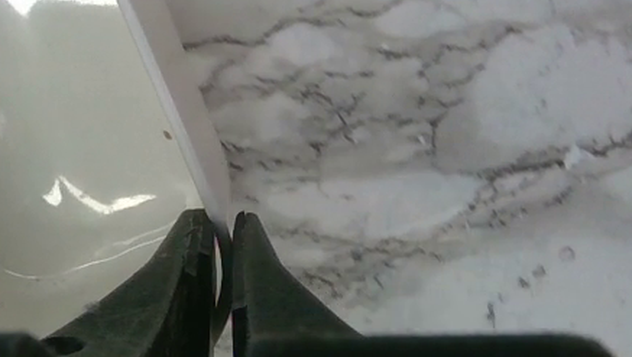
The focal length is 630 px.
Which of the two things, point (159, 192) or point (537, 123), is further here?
point (537, 123)

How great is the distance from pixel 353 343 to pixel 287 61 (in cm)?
18.2

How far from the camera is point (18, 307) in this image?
203 millimetres

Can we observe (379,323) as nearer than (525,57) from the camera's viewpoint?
No

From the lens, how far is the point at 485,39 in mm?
217

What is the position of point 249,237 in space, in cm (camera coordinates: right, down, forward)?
(-1.3, 1.2, 12.4)

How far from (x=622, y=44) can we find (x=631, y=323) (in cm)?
10.8

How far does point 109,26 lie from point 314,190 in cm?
8.9

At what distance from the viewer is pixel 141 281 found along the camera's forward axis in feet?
0.323

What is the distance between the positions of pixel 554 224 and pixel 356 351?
0.223 meters

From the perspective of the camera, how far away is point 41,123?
19.0cm

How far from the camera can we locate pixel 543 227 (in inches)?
9.45

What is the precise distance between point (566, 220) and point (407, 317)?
68 mm

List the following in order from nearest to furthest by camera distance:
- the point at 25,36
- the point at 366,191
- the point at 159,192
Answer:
the point at 25,36
the point at 159,192
the point at 366,191

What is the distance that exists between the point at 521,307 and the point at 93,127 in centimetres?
17.0

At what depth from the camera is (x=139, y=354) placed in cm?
6.7

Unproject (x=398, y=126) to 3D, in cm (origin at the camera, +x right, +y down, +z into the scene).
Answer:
(2.8, -1.8, 22.2)

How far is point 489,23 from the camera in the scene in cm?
21.6

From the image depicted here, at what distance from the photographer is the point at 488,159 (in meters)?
0.230

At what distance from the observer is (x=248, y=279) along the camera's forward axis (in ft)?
0.329

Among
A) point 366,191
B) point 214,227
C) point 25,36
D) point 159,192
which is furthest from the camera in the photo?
point 366,191

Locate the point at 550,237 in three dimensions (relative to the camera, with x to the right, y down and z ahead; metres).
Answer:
(0.085, 0.021, 0.242)

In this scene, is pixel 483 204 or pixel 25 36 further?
pixel 483 204
